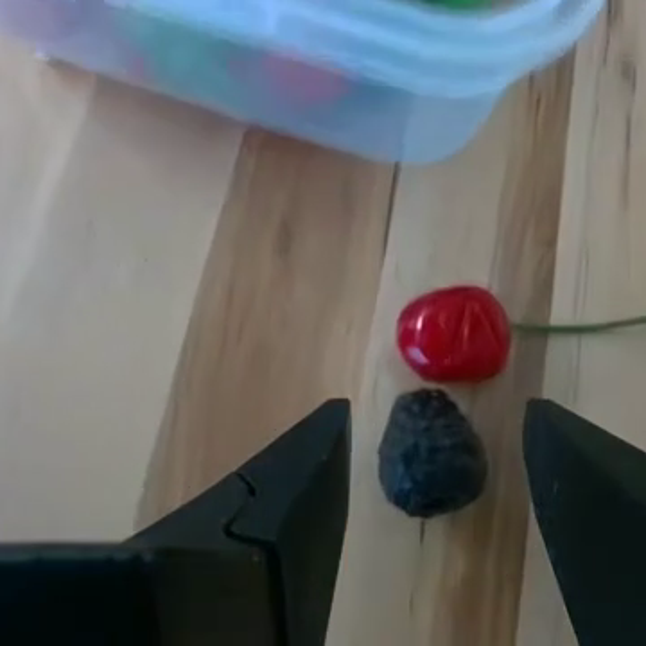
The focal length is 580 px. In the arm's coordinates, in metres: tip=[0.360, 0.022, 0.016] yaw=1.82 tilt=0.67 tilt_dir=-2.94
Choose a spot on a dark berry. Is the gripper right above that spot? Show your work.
Dark berry: at (431, 451)
Where the gripper would land: (442, 438)
Offset right in the picture ≈ -0.002 m
Offset up in the picture ≈ -0.003 m
Picture right, in the arm's axes = (cos(yaw), sin(yaw)) = (cos(1.82), sin(1.82)) = (-0.247, 0.969)
Picture up, in the arm's axes = (-sin(yaw), cos(yaw)) = (-0.969, -0.247)
Move = offset right · picture right + offset up · picture up = -0.002 · (-0.247, 0.969) + (-0.003) · (-0.969, -0.247) = (0.003, -0.001) m
Target = tip + move = (0.360, 0.022) + (0.003, -0.001) = (0.363, 0.021) m
Distance to move = √(0.003² + (-0.001)²) = 0.003 m
Lined up (within 0.02 m)? 0.003 < 0.02, so yes
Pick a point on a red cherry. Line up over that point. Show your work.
Red cherry: at (454, 336)
Where the gripper would land: (442, 438)
Offset right in the picture ≈ 0.003 m
Offset up in the picture ≈ 0.022 m
Picture right, in the arm's axes = (cos(yaw), sin(yaw)) = (cos(1.82), sin(1.82)) = (-0.247, 0.969)
Picture up, in the arm's axes = (-sin(yaw), cos(yaw)) = (-0.969, -0.247)
Move = offset right · picture right + offset up · picture up = 0.003 · (-0.247, 0.969) + 0.022 · (-0.969, -0.247) = (-0.022, -0.003) m
Target = tip + move = (0.360, 0.022) + (-0.022, -0.003) = (0.338, 0.019) m
Distance to move = √((-0.022)² + (-0.003)²) = 0.022 m
Lined up before the move (within 0.02 m)? 0.022 ≥ 0.02, so no
